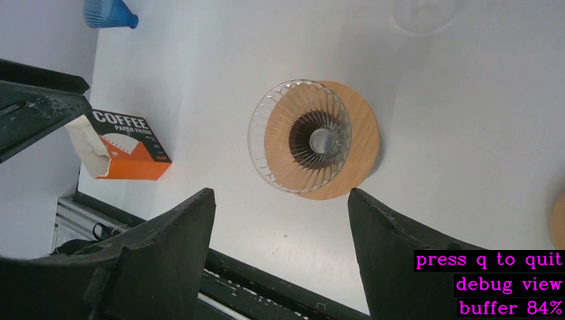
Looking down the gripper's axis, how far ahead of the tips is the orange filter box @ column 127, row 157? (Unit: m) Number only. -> 0.232
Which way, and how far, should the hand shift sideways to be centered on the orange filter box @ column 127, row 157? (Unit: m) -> 0.268 to the left
